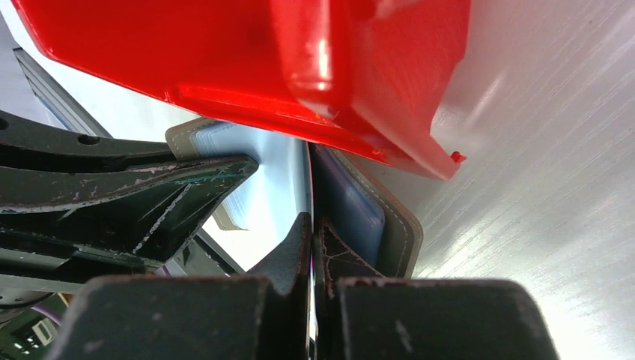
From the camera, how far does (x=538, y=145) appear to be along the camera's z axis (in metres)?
0.10

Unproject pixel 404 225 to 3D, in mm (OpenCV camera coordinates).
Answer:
(34, 17, 123)

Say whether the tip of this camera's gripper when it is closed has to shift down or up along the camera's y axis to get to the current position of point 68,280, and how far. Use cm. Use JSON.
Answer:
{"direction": "down", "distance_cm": 3.1}

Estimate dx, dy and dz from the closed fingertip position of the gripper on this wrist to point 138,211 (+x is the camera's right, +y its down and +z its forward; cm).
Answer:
(-9.1, -0.1, 1.9)

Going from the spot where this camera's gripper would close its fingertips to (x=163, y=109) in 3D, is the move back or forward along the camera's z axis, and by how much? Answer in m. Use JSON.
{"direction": "forward", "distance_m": 0.101}

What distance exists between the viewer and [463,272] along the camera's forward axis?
140mm

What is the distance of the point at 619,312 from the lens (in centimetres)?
10.6

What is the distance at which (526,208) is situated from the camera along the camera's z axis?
0.11m

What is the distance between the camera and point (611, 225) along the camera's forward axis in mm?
95

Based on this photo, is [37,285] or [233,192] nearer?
[37,285]

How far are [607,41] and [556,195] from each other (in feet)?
0.15

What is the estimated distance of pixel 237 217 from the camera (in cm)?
21.8

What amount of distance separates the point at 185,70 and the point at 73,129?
0.48 meters

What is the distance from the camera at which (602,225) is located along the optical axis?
97 mm

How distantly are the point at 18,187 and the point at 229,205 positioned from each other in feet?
0.34

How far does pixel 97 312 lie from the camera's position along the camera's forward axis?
3.2 cm

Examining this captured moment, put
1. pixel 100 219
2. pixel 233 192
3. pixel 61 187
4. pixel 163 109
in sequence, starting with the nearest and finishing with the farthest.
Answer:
pixel 61 187 → pixel 100 219 → pixel 233 192 → pixel 163 109

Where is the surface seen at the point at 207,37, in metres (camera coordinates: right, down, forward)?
(-0.042, -0.056, 0.124)

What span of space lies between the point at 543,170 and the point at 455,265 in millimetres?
59

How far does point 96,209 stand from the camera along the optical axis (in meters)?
0.16

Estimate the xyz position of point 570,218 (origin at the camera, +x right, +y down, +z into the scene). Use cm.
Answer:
(8.0, 1.2, 10.1)

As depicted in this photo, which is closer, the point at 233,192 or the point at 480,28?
the point at 480,28

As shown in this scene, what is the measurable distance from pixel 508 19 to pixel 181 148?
0.15m

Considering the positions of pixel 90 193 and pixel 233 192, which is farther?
pixel 233 192

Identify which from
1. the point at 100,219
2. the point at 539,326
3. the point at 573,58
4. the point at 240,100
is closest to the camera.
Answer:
the point at 539,326

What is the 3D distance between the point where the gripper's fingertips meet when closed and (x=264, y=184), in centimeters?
5.8

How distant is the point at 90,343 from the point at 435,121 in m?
0.11
